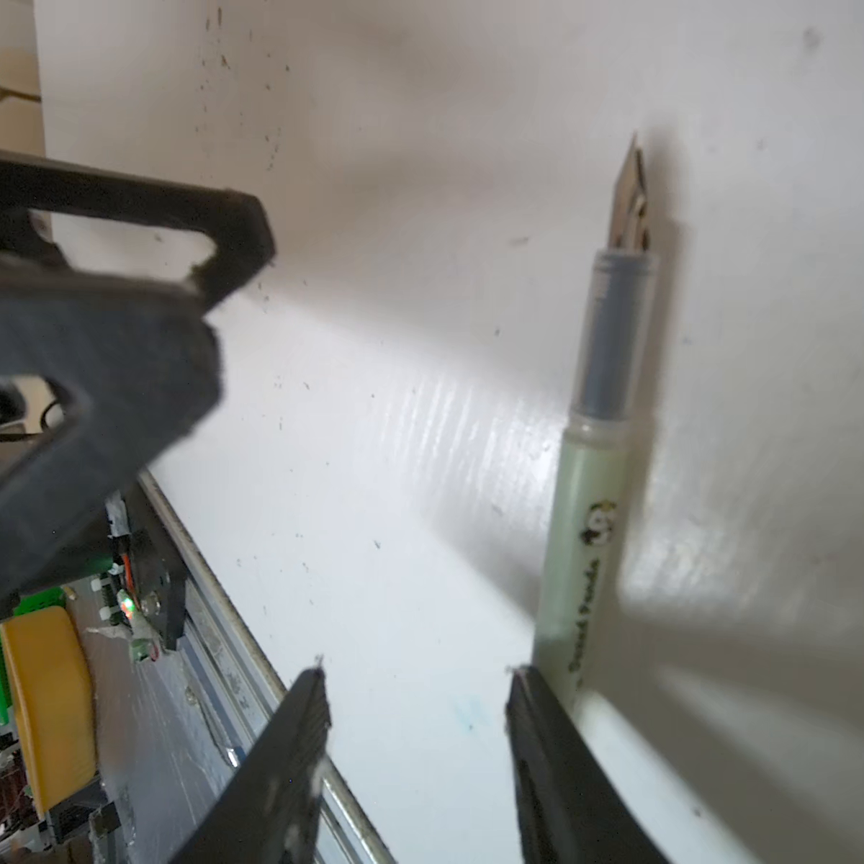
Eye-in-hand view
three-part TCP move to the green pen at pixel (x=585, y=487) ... Right: 3 centimeters, up: 4 centimeters, forward: 1 centimeter.
